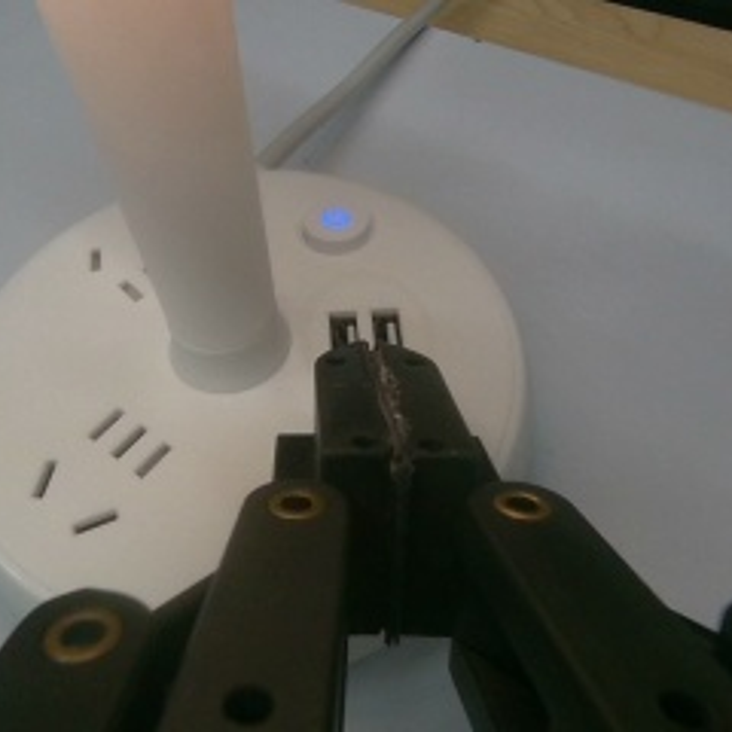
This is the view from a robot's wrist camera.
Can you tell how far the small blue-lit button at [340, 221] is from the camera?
Around 152mm
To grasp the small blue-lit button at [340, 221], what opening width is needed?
Around 15mm
